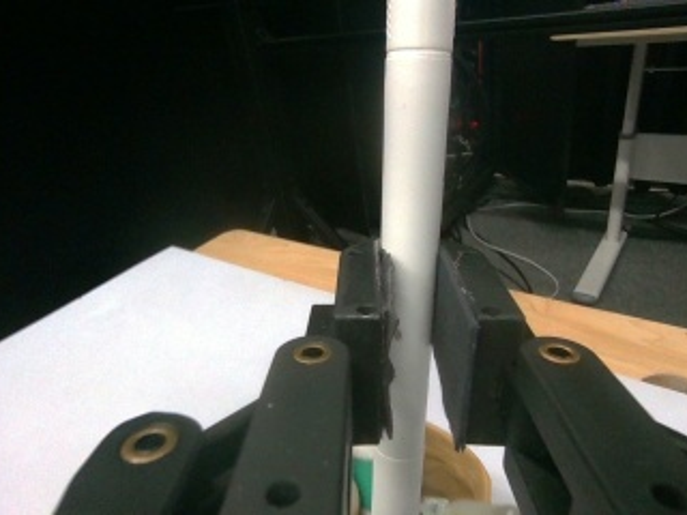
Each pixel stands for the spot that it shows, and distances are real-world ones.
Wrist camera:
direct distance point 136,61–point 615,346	103 centimetres
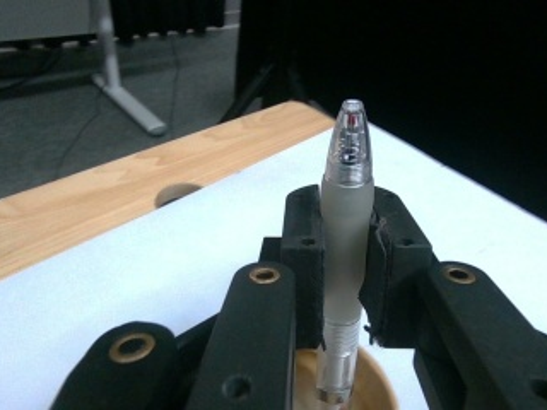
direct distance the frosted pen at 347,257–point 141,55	213 centimetres
